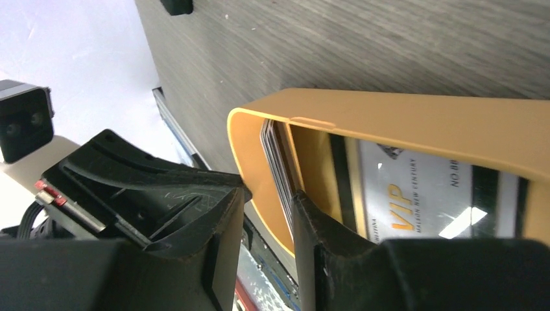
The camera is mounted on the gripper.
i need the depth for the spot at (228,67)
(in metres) Roughly 0.242 m from the viewpoint.
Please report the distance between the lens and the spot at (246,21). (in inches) It's roughly 7.3 in from the lens.
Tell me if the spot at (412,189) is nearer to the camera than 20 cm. Yes
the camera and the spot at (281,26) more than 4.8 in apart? Yes
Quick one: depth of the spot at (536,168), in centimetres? I'd estimate 6.1 cm.
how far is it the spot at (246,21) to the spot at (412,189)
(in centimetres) Approximately 14.6 cm.
